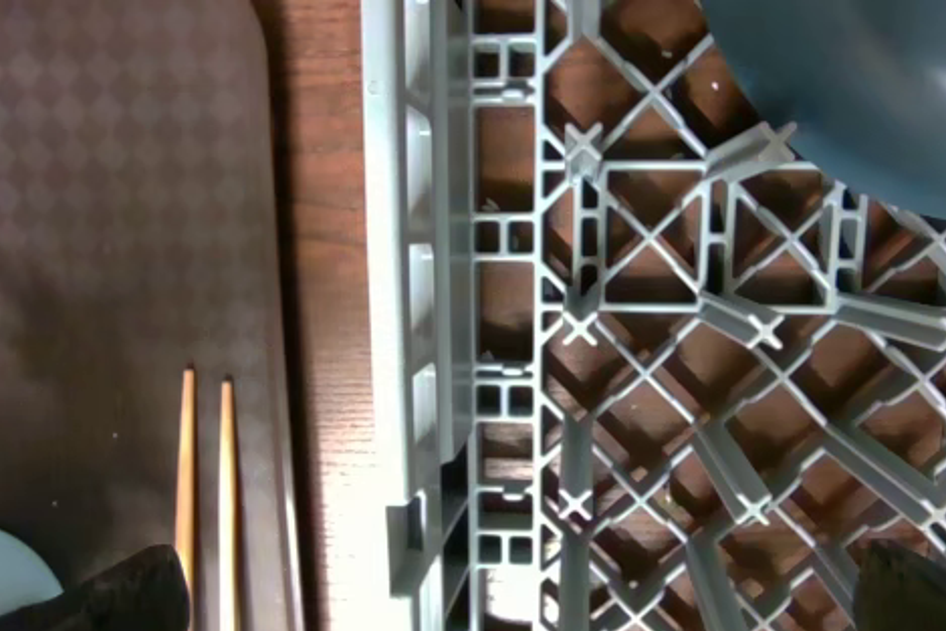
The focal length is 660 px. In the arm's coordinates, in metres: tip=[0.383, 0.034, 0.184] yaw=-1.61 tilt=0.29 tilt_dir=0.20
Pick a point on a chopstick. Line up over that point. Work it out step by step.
Chopstick: pixel (224, 392)
Spot straight below the gripper: (561, 375)
Offset right in the image ≈ -0.152 m
Offset up in the image ≈ -0.009 m
Image right, in the arm's axes = (cos(yaw), sin(yaw)) = (cos(-1.61), sin(-1.61)) = (-0.039, -0.999)
Image up, in the arm's axes = (-sin(yaw), cos(yaw)) = (0.999, -0.039)
Move = offset right × image right + offset up × image up = -0.152 × (-0.039, -0.999) + (-0.009) × (0.999, -0.039) = (-0.003, 0.152) m
Goal = tip + move = (0.383, 0.034) + (-0.003, 0.152) = (0.380, 0.186) m
Distance to move = √((-0.003)² + 0.152²) = 0.152 m
Already lined up (within 0.02 m)? 0.152 ≥ 0.02, so no
